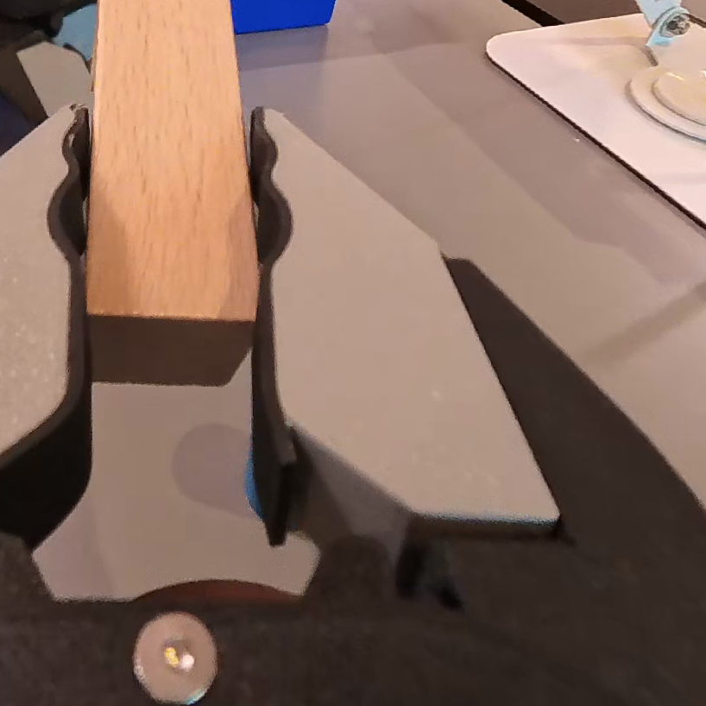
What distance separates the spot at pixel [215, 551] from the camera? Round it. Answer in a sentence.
Its depth is about 24 centimeters.

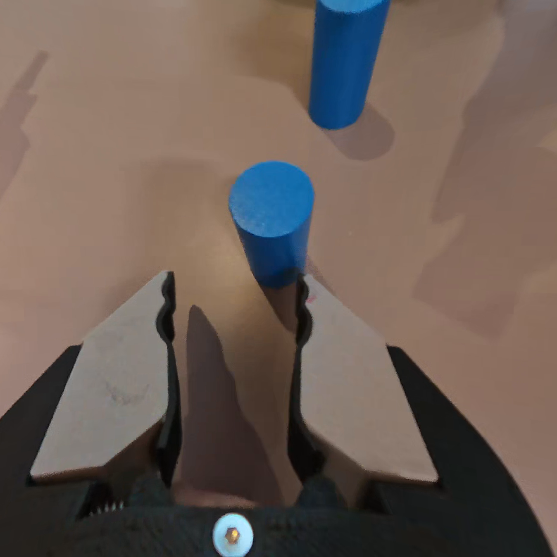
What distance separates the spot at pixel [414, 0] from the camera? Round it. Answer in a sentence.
Its depth is about 22 centimeters.

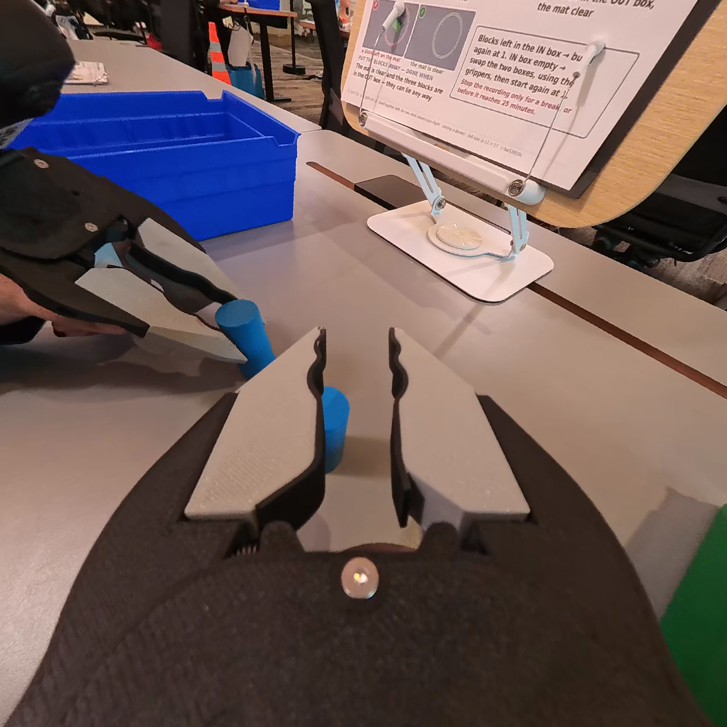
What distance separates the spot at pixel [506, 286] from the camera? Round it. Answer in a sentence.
Its depth is about 38 centimeters.

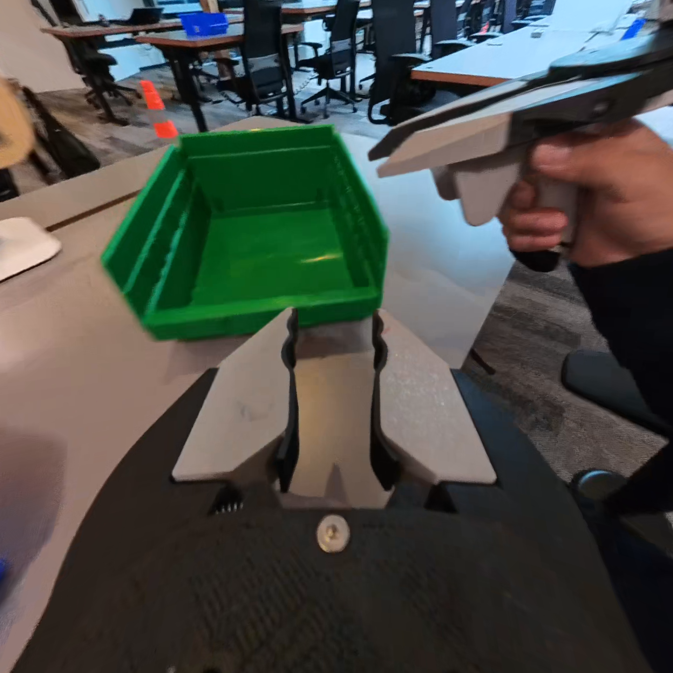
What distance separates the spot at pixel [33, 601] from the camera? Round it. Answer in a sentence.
Its depth is about 16 centimeters.

